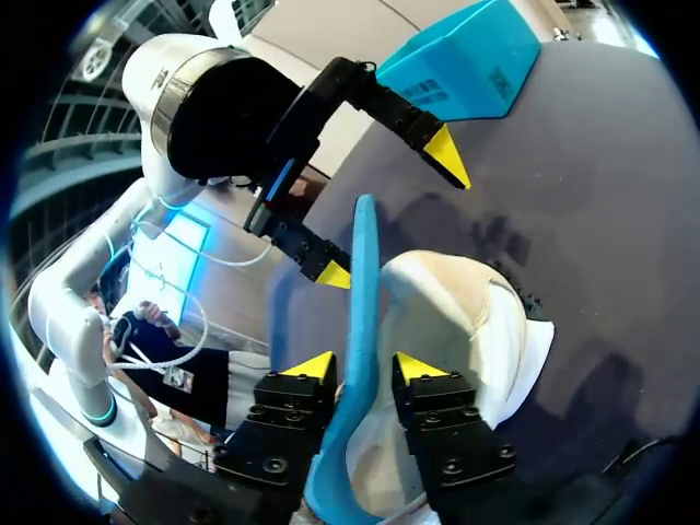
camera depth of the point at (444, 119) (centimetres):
33.5
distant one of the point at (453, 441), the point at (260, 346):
point at (260, 346)
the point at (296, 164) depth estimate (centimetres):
13.6
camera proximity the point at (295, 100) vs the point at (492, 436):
point at (492, 436)
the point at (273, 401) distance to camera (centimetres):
7.0
